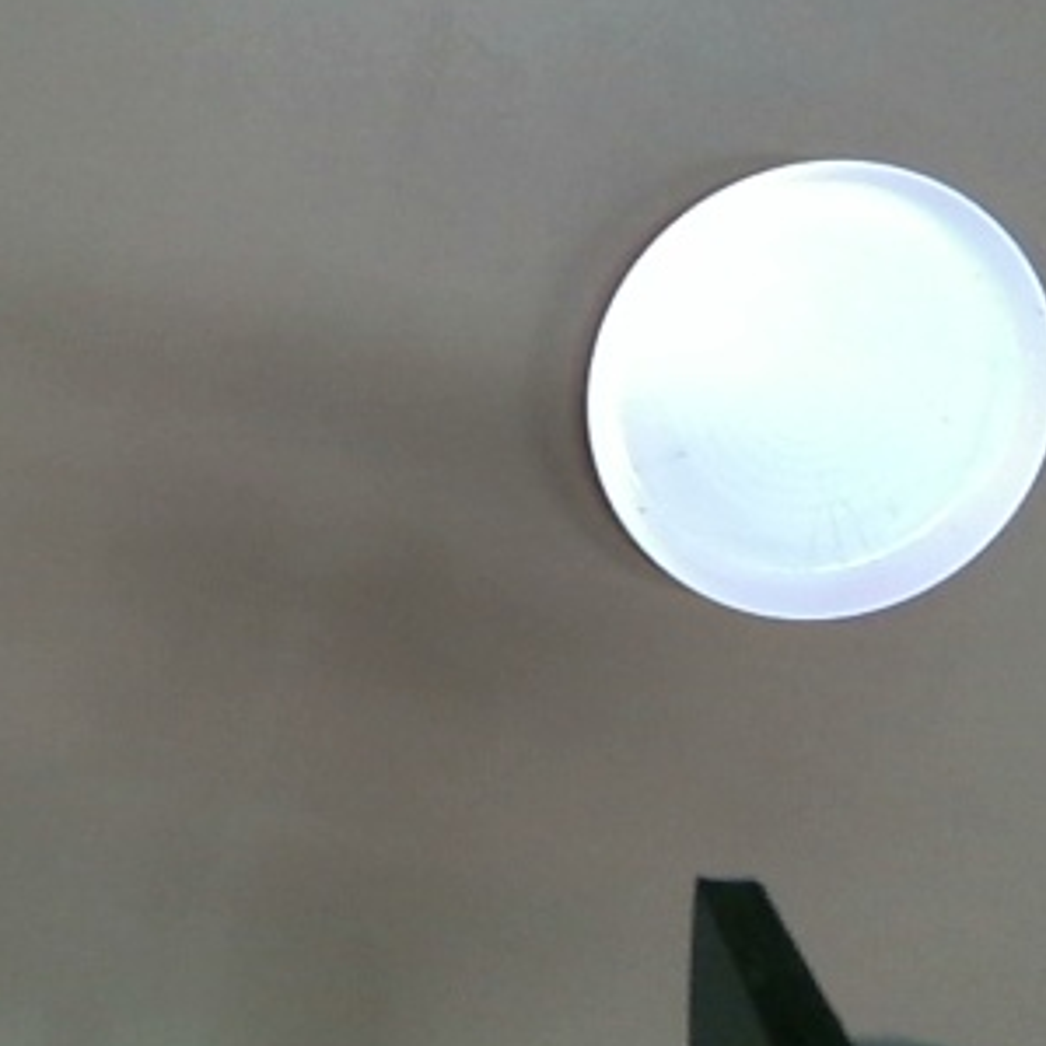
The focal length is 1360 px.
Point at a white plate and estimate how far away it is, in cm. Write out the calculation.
Pixel: (827, 351)
Edges: (823, 162), (823, 617)
Span in the image = 617 - 162 = 455 px
Real span ≈ 18.7 cm
Depth = focal length * real span / span in the image = 1360 * 18.7 / 455 = 55.9 cm
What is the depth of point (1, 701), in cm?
58.8
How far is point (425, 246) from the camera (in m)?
0.540
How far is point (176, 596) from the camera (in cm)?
57.5
